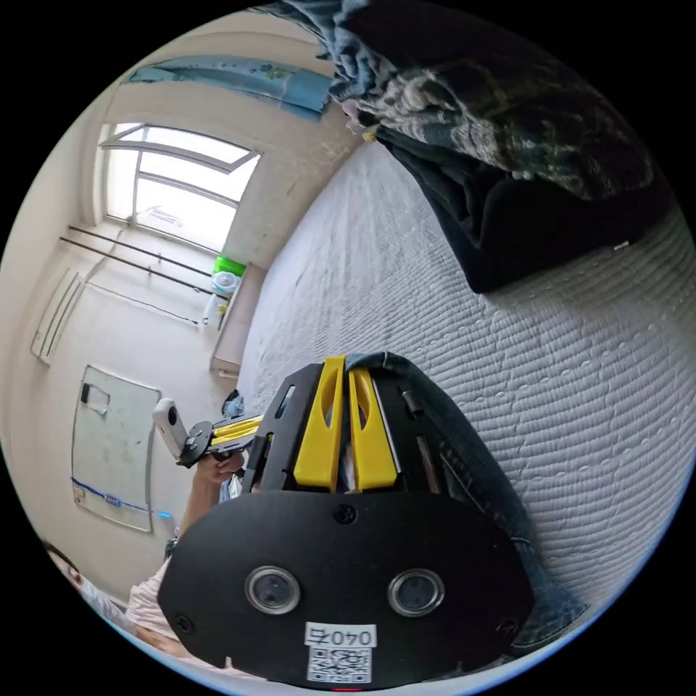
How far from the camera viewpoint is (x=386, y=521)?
0.139 ft

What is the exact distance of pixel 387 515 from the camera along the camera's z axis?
44 mm

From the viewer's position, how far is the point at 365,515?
0.144ft

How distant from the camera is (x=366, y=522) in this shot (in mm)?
42

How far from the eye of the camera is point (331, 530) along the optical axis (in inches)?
1.60
